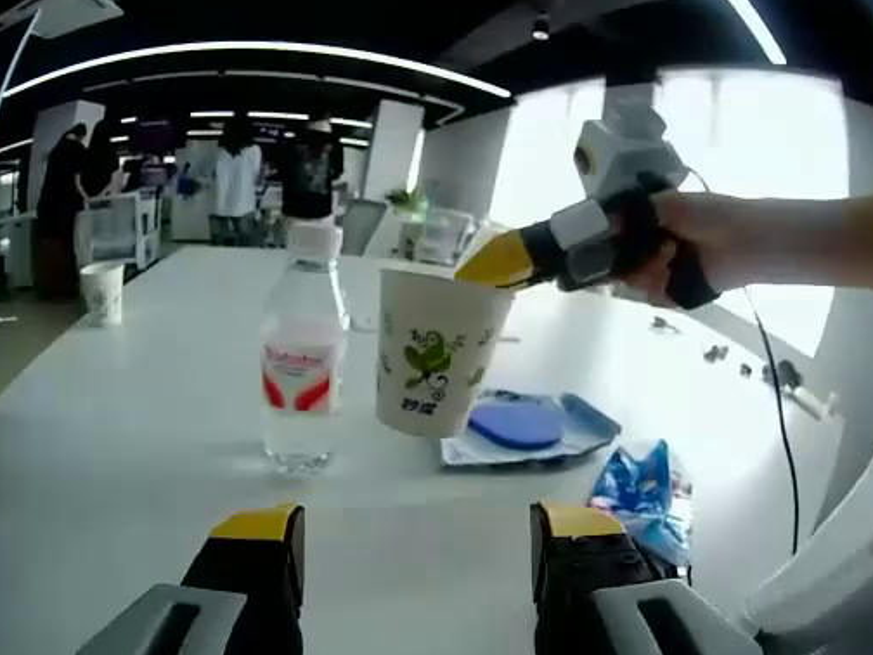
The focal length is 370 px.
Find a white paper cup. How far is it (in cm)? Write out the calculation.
Location: (437, 350)
Edges: (377, 348), (488, 365)
Apparent span = √((488 − 377)² + (365 − 348)²) = 112 px
Physical span ≈ 5.9 cm
Distance = focal length × physical span ÷ apparent span = 370 × 5.9 ÷ 112 = 19.5 cm
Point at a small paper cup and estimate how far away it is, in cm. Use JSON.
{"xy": [103, 291], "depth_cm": 37.7}
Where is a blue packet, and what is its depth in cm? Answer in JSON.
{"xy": [645, 487], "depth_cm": 27.5}
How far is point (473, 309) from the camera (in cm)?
17.2
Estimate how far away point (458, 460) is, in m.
0.294
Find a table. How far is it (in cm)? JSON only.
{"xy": [130, 480], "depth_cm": 20.2}
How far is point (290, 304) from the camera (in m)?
0.203
